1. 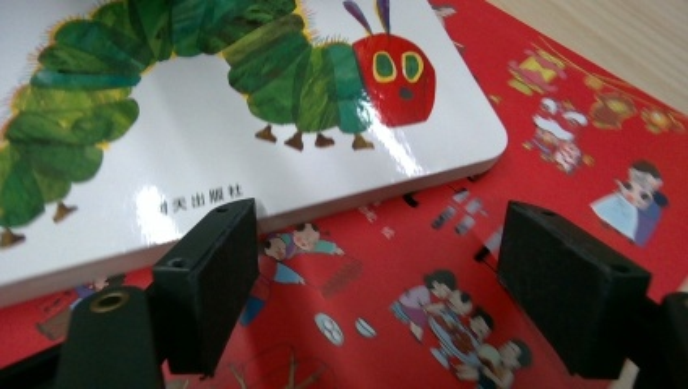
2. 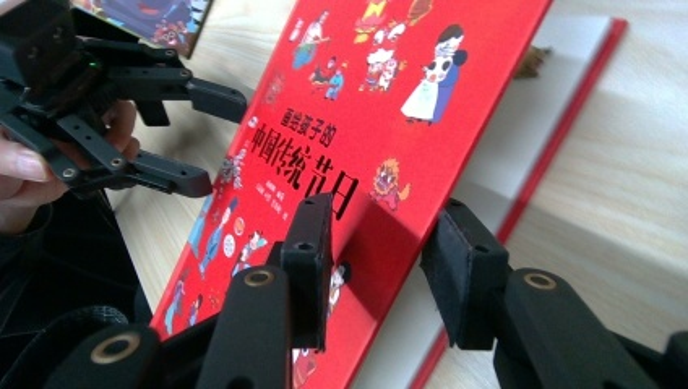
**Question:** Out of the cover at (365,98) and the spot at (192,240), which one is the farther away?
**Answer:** The farther one is the spot at (192,240).

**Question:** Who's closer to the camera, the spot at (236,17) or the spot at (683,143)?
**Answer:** The spot at (683,143) is closest.

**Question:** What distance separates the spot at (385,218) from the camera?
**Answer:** The depth is 100 mm.

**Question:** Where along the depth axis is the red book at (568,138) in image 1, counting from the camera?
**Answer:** The depth is 123 mm.

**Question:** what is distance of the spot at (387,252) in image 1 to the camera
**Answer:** I'd estimate 107 mm.

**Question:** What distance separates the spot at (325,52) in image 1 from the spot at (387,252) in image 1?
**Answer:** I'd say 65 mm.

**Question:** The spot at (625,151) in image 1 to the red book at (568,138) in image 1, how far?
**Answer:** It's about 19 mm.

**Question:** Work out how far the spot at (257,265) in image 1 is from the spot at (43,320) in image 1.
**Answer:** 52 mm

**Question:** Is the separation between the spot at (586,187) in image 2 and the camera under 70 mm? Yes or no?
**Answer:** no

